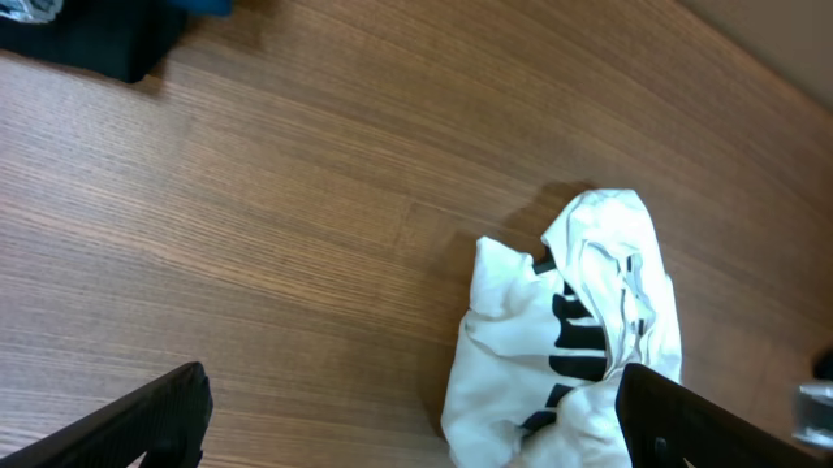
> What is the Euclidean distance from the gripper fingertips to the black garment at [108, 37]? (Unit: mm) Leave out the unit.
273
> find the forward offset of the cloth at [565, 320] from the fingertips along the approach axis
(Unit: mm) Leave out the unit.
199
> Estimate how far the cloth at [565, 320] sits to the left or right of the gripper tips. (Unit: mm) Leave out the unit. Count right as positive.
118
